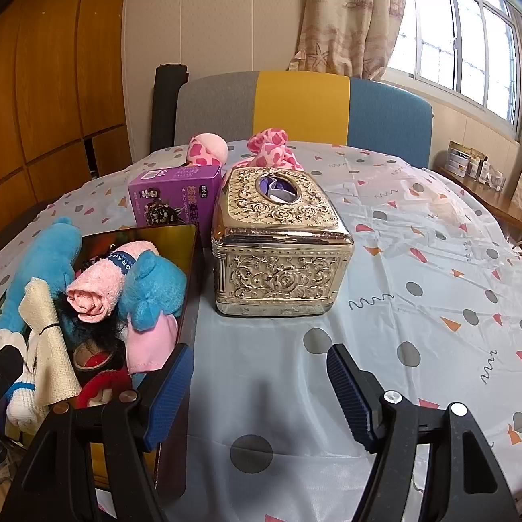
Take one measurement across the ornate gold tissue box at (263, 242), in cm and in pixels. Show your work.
Actual span ≈ 11.4 cm
Edge pixels: (211, 242), (353, 242)
Span in the image = 353 - 211 = 142 px
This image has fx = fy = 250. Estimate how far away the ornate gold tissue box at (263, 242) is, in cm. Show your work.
Depth = focal length · actual span / span in the image = 250 · 11.4 / 142 = 20.1 cm
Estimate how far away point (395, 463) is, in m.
0.043
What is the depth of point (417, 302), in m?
0.266
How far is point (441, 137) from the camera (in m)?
0.699
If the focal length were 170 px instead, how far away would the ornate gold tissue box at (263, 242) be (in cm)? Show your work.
Depth = focal length · actual span / span in the image = 170 · 11.4 / 142 = 13.6 cm
